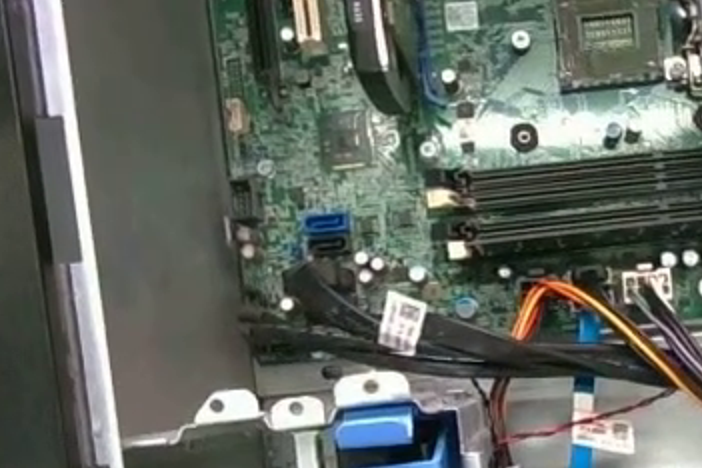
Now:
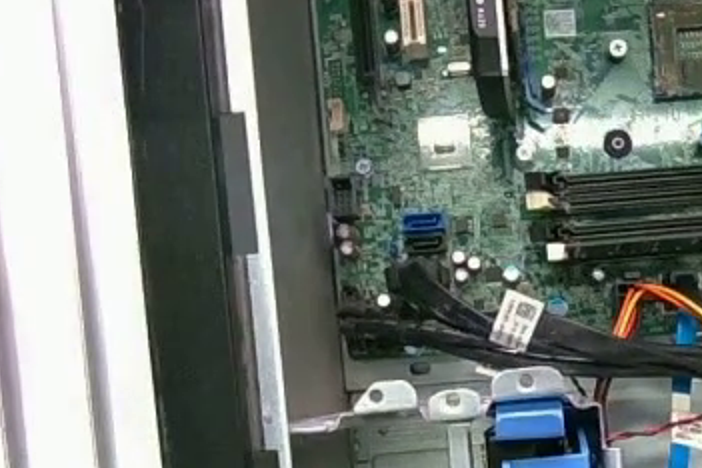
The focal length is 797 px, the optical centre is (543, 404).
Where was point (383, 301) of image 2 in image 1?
[286, 304]
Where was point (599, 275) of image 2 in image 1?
[505, 272]
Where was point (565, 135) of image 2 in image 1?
[470, 129]
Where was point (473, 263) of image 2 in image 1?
[376, 263]
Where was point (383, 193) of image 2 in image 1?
[286, 194]
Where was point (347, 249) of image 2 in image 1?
[248, 252]
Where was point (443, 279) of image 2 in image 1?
[343, 280]
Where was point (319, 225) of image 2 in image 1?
[219, 228]
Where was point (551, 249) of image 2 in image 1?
[452, 247]
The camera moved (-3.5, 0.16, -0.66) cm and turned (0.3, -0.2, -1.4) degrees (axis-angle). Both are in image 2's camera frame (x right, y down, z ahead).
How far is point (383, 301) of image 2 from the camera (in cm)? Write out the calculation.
Match in image 1: (286, 304)
Lens distortion: small
With the camera's turn undone = (286, 304) rotated by (-0.3, 0.2, 1.4) degrees = (292, 302)
Parallax in x = 292 - 383 = -91 px
Pixels from centre = 292 - 543 = -251 px
Depth = (focal length · move right - pixels from centre · move ahead) / parallax = (797 · (-3.5) - (-251) · (-0.66)) / (-91) = (-2789.5 - 165.66) / (-91) = -2955.16 / (-91) = 32.5 cm
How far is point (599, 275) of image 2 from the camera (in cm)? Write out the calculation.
Match in image 1: (505, 272)
Lens distortion: small
With the camera's turn undone = (505, 272) rotated by (-0.3, 0.2, 1.4) degrees = (511, 275)
Parallax in x = 511 - 599 = -88 px
Pixels from centre = 511 - 543 = -32 px
Depth = (focal length · move right - pixels from centre · move ahead) / parallax = (797 · (-3.5) - (-32) · (-0.66)) / (-88) = (-2789.5 - 21.12) / (-88) = -2810.62 / (-88) = 31.9 cm
